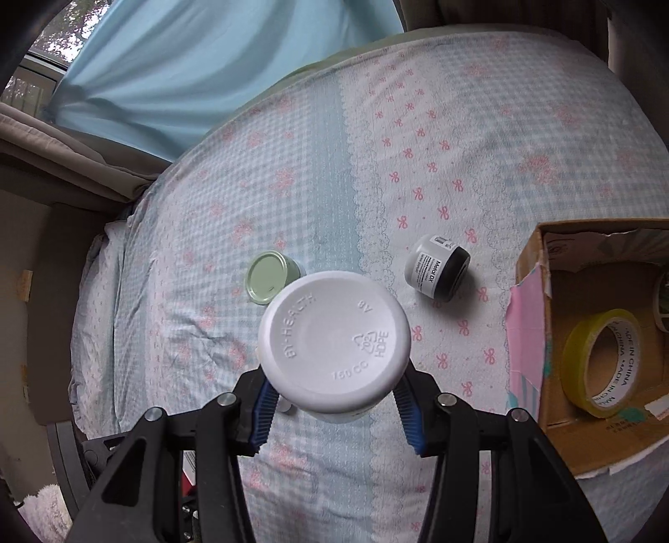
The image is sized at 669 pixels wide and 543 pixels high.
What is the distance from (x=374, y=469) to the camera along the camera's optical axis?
234 millimetres

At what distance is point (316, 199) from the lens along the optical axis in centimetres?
33.8

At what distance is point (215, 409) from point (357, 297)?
0.06m

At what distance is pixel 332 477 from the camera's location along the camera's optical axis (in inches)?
10.01

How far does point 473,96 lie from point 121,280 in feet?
3.67

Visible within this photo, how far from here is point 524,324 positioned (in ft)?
0.52

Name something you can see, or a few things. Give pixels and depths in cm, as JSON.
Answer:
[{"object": "white bottle", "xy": [333, 341], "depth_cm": 8.3}, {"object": "bedspread", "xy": [314, 176], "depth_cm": 34.7}, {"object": "bed", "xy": [418, 146], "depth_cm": 27.8}, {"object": "cardboard box", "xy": [531, 267], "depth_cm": 14.2}]

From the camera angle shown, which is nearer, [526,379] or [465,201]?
[526,379]

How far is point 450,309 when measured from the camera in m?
0.24

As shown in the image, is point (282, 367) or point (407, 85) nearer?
point (282, 367)

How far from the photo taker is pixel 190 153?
567 millimetres

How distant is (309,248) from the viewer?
330mm

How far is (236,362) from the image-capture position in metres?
0.35

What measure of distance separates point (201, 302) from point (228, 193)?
212 mm

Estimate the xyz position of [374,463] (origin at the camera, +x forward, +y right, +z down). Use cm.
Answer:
(23.6, 4.4, 20.0)

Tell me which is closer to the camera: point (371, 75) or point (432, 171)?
point (432, 171)

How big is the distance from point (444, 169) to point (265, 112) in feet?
1.34

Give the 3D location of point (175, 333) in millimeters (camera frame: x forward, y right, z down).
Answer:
(449, -329, 99)
